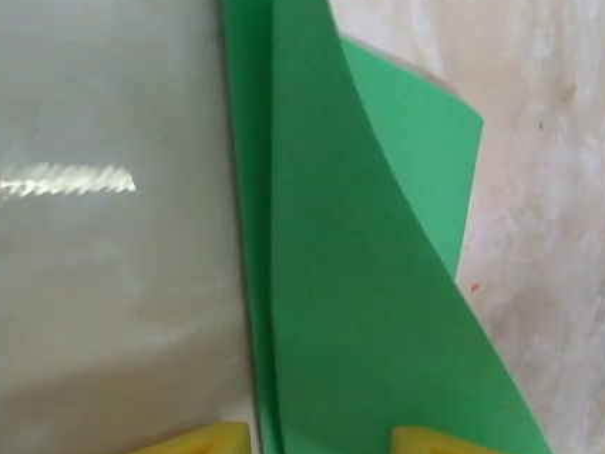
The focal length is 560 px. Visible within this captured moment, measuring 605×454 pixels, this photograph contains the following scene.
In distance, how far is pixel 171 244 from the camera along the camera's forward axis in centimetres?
8.4

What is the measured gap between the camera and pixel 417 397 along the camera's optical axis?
89 millimetres

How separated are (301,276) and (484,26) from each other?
0.291ft

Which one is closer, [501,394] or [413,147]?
[501,394]

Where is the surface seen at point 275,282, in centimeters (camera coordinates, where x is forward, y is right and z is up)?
(9.3, -0.4, -0.9)

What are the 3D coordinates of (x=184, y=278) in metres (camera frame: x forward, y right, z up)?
(0.086, -0.018, -0.008)

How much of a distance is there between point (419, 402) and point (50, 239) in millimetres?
60

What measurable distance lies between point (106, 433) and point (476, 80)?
4.53 inches

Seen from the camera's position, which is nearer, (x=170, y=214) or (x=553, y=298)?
(x=170, y=214)

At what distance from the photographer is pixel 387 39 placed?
4.47 inches

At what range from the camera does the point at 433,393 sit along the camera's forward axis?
0.287ft

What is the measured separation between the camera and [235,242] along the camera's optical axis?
9.3 cm

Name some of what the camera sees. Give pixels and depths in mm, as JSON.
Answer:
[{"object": "green paper", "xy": [355, 299], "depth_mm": 87}]

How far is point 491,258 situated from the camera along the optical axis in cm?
16.1

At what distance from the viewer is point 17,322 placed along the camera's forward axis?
7.0 cm

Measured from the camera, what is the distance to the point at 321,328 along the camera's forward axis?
0.301ft

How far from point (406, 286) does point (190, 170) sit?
3.7 cm

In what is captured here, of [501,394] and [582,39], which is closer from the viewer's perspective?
[501,394]
